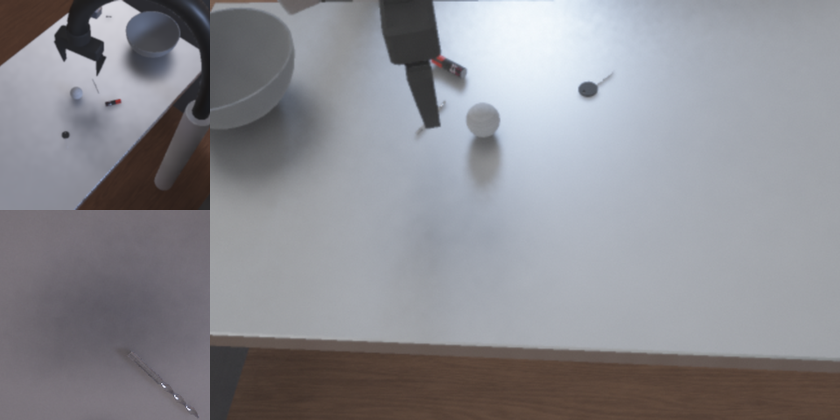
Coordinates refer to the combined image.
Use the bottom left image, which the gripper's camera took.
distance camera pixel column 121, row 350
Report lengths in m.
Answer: 0.229 m
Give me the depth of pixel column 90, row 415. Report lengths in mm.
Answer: 236 mm
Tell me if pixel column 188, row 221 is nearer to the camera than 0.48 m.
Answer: Yes
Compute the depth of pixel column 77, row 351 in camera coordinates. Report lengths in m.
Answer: 0.229 m
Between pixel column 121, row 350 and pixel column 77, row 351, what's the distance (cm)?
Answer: 2.6 cm
